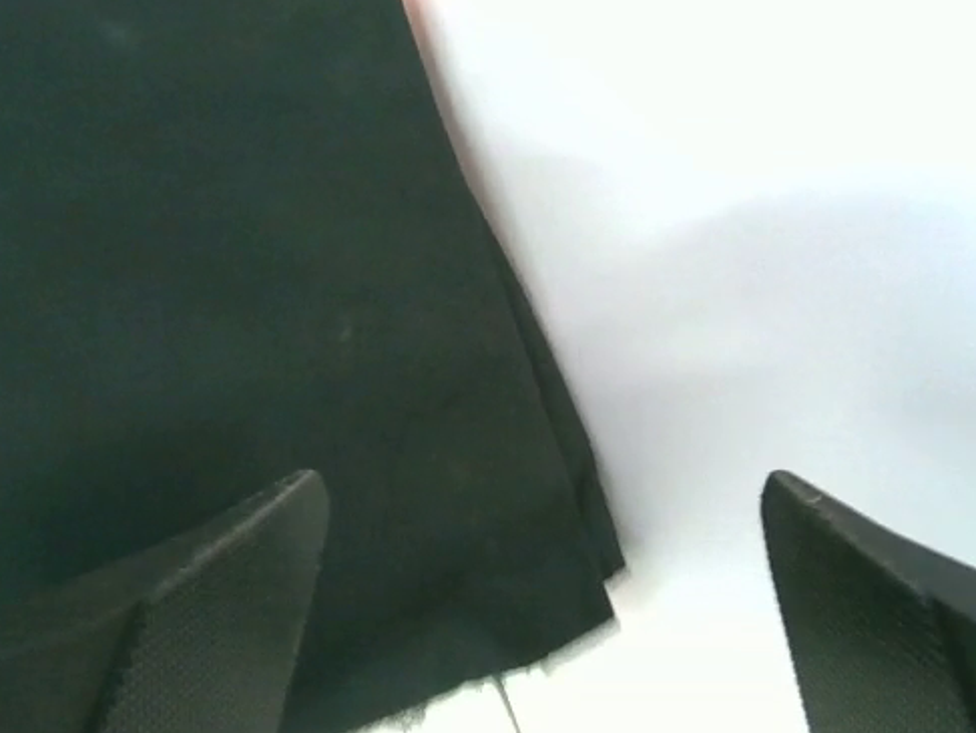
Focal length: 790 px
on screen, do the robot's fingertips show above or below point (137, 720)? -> In the 2D image, the robot's fingertips are above point (137, 720).
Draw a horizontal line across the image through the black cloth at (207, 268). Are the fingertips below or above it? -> The fingertips appear below the black cloth at (207, 268) in the image.
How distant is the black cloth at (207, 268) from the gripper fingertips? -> 6in away.
